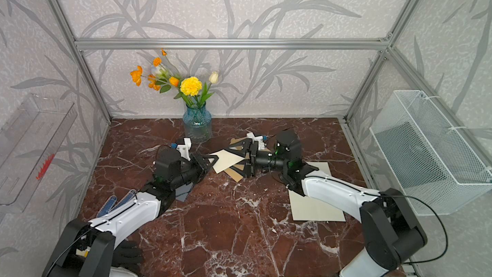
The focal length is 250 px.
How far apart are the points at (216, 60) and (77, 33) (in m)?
0.534
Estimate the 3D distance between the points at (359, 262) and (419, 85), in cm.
60.7
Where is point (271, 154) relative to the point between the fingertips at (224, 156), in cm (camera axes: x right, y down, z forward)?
13.4, -1.0, -5.2
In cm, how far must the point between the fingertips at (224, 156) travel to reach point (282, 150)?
18.8
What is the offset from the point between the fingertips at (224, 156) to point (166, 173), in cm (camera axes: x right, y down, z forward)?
-15.4, 3.3, -14.3
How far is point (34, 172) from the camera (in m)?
0.608
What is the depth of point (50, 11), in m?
0.847
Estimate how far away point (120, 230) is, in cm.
48.9
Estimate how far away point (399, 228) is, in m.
0.485
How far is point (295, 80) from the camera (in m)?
1.128
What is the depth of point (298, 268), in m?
0.808
